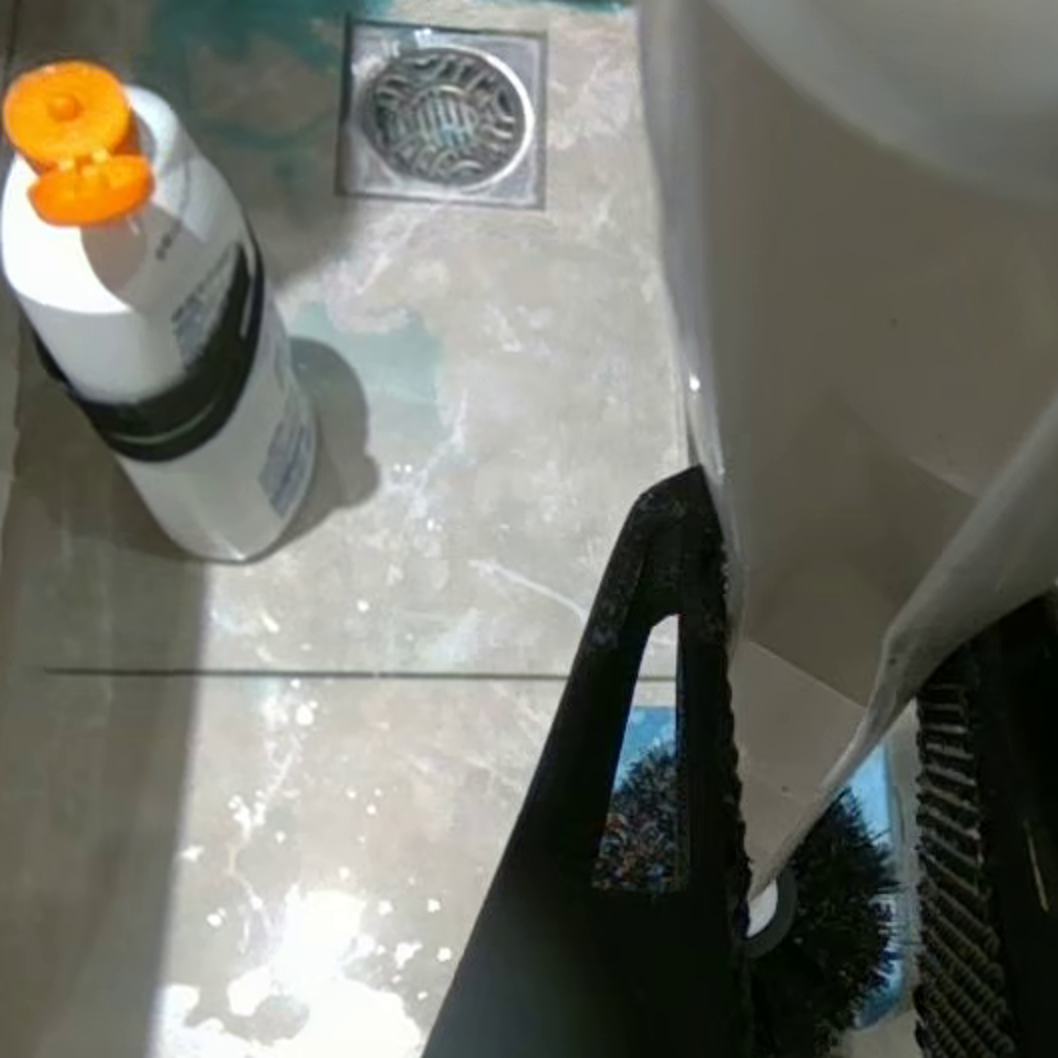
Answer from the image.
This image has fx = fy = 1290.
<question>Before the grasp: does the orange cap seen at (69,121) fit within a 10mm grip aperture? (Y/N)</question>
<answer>N</answer>
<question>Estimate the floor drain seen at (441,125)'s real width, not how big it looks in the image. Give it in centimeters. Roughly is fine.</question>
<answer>around 10cm</answer>
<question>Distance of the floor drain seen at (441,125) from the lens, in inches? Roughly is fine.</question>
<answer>around 25in</answer>
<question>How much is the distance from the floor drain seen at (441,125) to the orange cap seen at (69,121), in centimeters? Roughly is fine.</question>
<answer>around 33cm</answer>
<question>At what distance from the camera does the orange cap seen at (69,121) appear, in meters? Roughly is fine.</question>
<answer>around 0.33m</answer>
